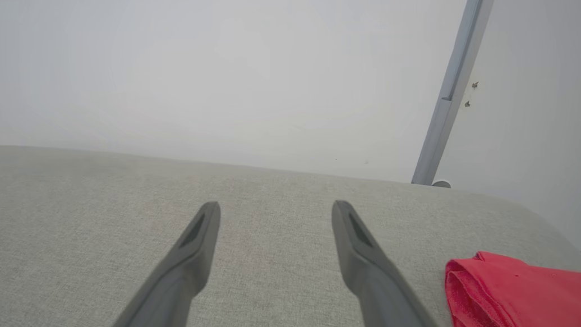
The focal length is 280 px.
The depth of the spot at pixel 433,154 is 63.0 cm.
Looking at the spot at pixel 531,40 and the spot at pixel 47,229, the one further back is the spot at pixel 531,40.
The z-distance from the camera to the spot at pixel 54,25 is 46.7 cm.
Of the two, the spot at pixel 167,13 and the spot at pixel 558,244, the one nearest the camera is the spot at pixel 558,244.
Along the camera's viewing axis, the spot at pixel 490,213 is 37.3 cm out.
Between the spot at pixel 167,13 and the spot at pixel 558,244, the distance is 66.2 cm.
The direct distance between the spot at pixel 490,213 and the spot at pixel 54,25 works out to 77.9 cm.
